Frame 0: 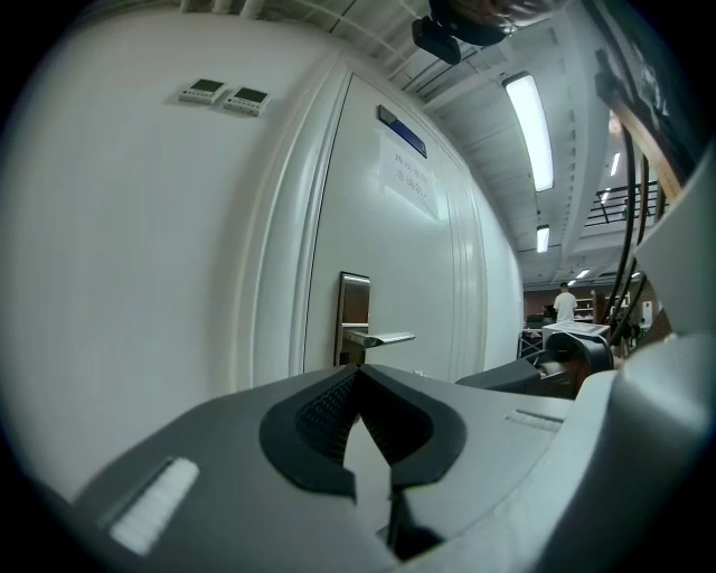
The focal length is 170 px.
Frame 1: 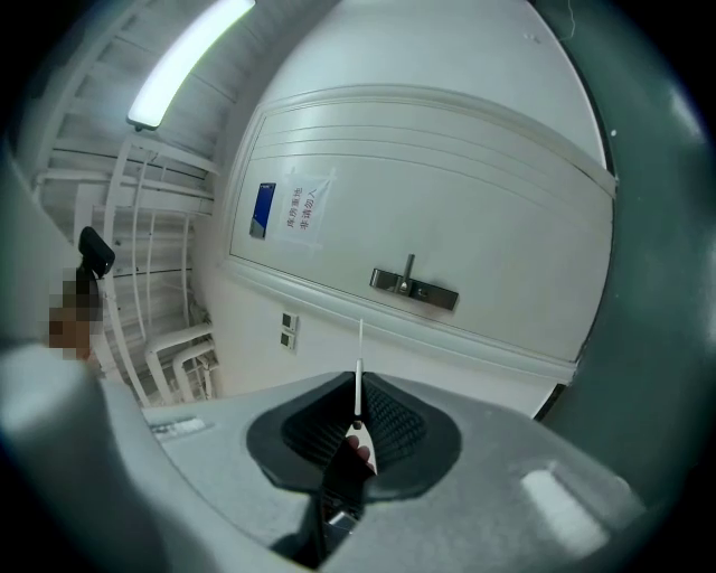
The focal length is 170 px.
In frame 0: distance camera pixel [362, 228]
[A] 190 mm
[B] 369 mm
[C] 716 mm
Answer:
[B] 369 mm
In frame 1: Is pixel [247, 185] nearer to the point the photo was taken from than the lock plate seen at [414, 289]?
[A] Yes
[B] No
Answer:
[B] No
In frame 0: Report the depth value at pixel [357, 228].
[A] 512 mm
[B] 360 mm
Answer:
[B] 360 mm
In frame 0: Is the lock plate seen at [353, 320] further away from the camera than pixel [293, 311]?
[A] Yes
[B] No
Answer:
[A] Yes
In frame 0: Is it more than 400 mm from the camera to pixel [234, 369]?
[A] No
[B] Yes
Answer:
[A] No
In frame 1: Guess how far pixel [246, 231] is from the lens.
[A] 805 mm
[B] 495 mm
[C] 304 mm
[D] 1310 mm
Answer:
[A] 805 mm
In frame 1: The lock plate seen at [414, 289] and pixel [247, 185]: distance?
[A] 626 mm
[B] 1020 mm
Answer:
[B] 1020 mm
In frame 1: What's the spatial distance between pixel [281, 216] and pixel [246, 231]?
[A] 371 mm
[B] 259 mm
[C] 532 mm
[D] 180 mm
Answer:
[B] 259 mm
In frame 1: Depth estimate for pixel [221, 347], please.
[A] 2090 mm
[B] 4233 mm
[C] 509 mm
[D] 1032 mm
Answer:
[D] 1032 mm
